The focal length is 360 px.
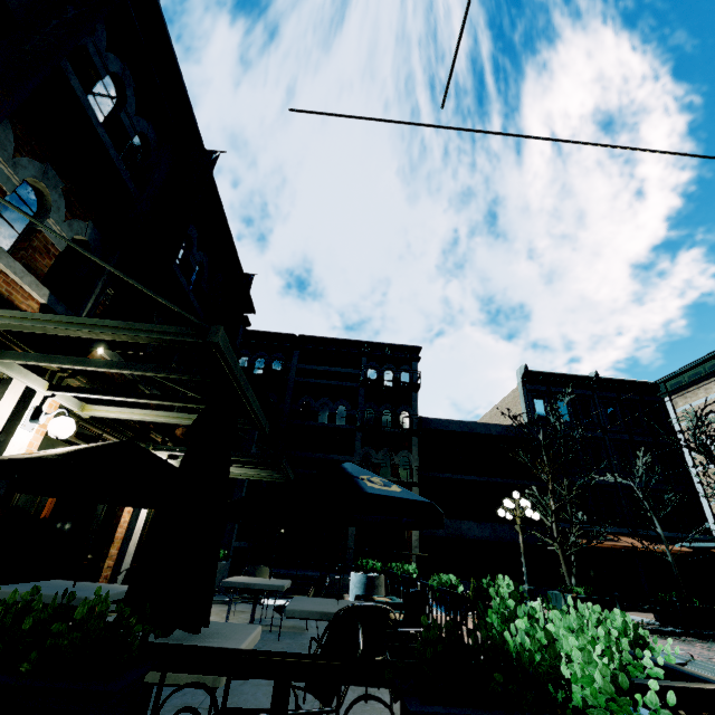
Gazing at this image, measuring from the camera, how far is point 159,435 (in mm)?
8266

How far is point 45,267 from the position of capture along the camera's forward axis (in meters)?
5.05

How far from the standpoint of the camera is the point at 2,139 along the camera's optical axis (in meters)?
4.28

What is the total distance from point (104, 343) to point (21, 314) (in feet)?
7.52

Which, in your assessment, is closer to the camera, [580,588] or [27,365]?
[27,365]

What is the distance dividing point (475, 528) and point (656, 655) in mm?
18991

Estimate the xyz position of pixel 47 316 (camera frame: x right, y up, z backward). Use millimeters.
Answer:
(-2913, 383, -3359)

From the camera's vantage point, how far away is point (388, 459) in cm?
1866

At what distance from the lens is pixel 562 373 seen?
24812mm

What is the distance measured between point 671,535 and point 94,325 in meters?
28.9

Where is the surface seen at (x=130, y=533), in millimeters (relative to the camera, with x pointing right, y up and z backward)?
(-4881, -3778, -7676)

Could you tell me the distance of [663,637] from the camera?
35.0ft

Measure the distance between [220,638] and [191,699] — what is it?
86.5 inches

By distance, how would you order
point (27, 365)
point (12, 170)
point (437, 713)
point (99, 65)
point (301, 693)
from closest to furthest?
1. point (437, 713)
2. point (301, 693)
3. point (12, 170)
4. point (27, 365)
5. point (99, 65)

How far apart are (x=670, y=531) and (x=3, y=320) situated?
3011 cm

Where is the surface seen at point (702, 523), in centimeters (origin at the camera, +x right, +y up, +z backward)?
(2070, -996, -2147)

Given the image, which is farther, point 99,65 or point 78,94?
point 99,65

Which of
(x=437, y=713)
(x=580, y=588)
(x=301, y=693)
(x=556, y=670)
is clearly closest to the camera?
(x=437, y=713)

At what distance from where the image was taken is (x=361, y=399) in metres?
19.8

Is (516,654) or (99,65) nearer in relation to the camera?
(516,654)

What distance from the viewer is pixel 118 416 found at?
5.71 meters

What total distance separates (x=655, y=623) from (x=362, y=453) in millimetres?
12515

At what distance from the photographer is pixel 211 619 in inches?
287
